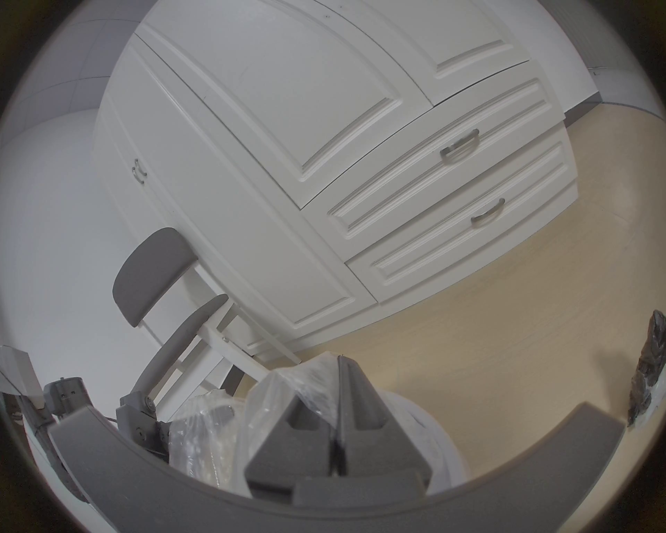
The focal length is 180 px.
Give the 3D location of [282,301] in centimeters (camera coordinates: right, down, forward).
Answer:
(-18.0, 12.2, 62.5)

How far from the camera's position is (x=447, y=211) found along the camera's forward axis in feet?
1.252

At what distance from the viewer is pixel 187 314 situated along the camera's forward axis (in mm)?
804

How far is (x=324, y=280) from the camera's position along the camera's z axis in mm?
547

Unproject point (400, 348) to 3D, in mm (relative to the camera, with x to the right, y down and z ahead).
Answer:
(191, 229, 464)

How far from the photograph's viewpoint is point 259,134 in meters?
0.359

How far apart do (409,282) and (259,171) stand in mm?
512

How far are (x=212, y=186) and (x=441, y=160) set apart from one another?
60.4 centimetres

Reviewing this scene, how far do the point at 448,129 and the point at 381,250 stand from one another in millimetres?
329

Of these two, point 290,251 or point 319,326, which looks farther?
point 319,326

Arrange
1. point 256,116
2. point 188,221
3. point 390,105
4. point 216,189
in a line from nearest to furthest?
point 390,105
point 256,116
point 216,189
point 188,221

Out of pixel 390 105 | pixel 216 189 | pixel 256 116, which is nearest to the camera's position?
pixel 390 105

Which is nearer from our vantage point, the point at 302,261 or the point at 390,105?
the point at 390,105

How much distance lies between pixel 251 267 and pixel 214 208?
0.736ft

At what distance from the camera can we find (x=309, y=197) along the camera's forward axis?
1.394ft

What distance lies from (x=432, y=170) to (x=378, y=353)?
50.8 centimetres

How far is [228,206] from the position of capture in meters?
0.470

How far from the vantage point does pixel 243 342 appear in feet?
2.754

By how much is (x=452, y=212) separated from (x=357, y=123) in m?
0.304

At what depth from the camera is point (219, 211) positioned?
0.482 m

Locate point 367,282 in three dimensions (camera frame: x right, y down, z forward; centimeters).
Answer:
(10.2, 4.5, 52.6)

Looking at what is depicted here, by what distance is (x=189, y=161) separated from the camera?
1.342 ft

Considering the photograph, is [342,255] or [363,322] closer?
[342,255]
